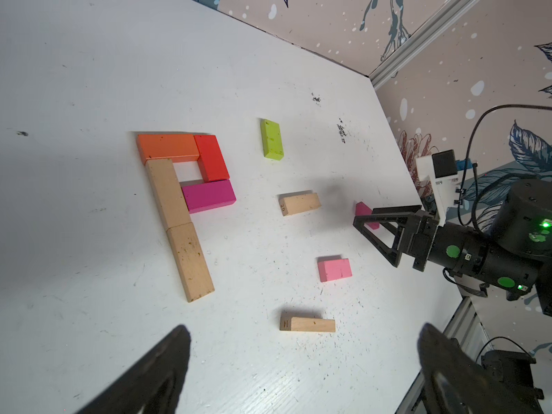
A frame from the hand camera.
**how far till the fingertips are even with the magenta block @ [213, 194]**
19.7 centimetres

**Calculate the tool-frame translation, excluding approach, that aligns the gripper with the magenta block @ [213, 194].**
11.0 centimetres left, 3.3 centimetres down

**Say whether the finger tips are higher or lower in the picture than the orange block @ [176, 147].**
Lower

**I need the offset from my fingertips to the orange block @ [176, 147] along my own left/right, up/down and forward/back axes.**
15.0 centimetres left, 1.8 centimetres up, 21.2 centimetres forward

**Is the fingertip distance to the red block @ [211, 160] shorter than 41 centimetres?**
Yes

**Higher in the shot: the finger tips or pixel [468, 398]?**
The finger tips

